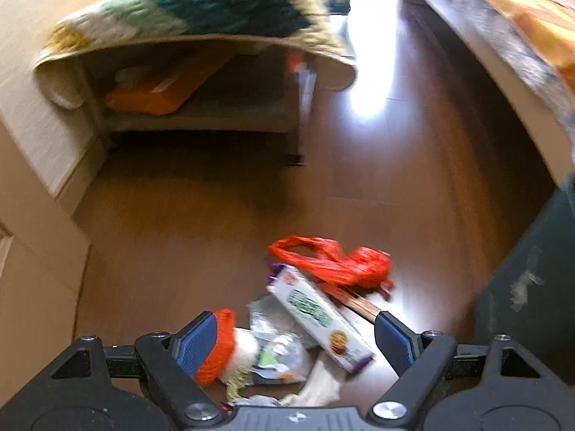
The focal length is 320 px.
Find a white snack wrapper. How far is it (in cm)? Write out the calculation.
Location: (310, 307)
Opposite edges: (278, 274), (365, 365)
Size in pixels = sqrt((365 - 278)^2 + (365 - 274)^2) = 126 px
Real size: about 17.8 cm
Distance from the camera = focal length * real size / size in pixels = 320 * 17.8 / 126 = 45.2 cm
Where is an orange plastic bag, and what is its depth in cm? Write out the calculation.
Location: (364, 266)
Opposite edges: (268, 248), (389, 274)
Size in pixels = sqrt((389 - 268)^2 + (274 - 248)^2) = 124 px
Real size: about 20.2 cm
Distance from the camera = focal length * real size / size in pixels = 320 * 20.2 / 124 = 52.1 cm
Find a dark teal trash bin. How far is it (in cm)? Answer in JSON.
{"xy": [564, 294], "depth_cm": 24.1}
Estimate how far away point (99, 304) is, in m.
0.501
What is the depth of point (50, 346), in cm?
39.1
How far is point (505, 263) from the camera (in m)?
0.411
